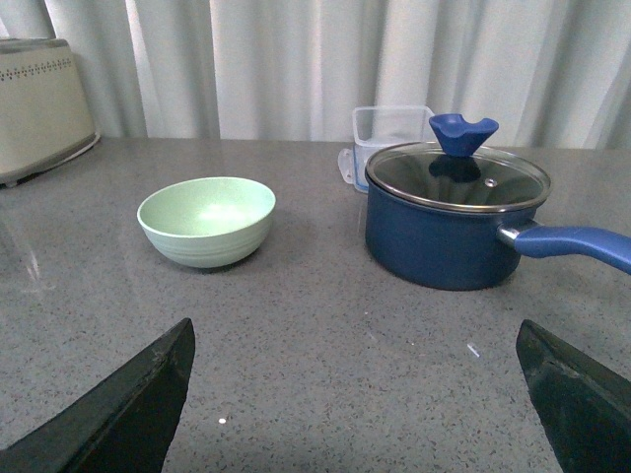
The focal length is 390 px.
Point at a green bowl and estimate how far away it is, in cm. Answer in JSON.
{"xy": [207, 222], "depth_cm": 44.9}
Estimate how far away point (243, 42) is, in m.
0.689
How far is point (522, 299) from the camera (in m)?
0.353
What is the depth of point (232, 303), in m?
0.348
